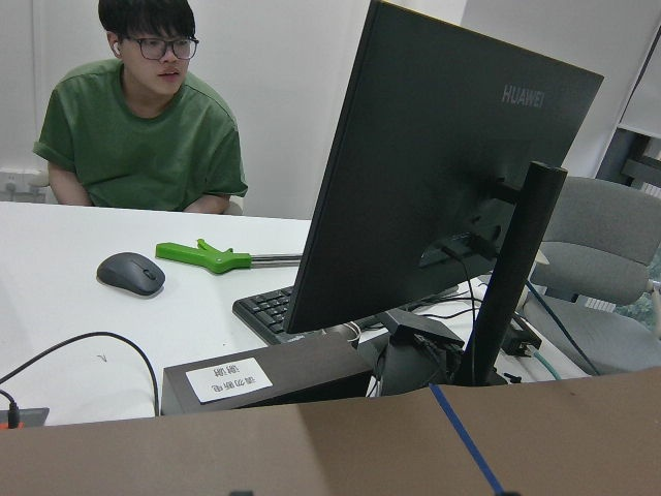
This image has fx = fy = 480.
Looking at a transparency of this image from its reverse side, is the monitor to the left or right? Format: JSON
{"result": "left"}
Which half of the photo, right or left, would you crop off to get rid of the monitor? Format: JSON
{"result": "right"}
